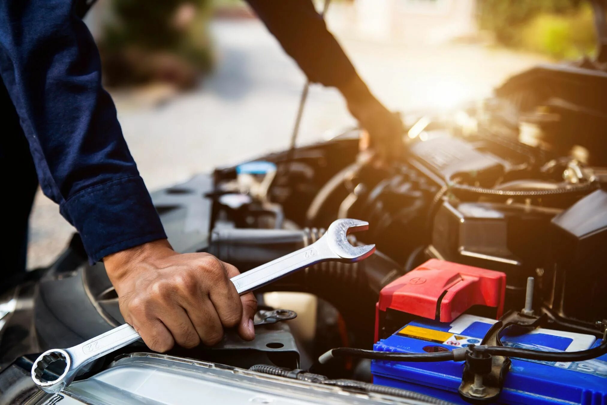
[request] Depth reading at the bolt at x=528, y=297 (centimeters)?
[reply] 69.7
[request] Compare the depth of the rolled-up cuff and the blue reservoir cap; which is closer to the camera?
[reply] rolled-up cuff
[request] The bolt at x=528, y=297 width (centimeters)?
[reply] 0.6
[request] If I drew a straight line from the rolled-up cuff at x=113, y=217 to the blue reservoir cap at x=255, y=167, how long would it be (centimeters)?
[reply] 51.0
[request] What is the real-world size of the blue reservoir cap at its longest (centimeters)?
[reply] 5.7
